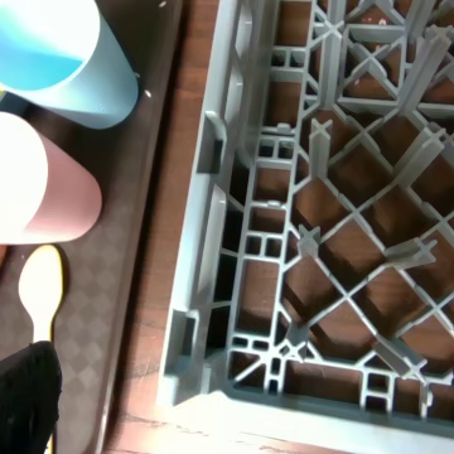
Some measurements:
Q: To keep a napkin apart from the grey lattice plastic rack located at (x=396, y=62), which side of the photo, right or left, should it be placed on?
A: left
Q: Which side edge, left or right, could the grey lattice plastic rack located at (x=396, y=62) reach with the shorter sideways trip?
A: right
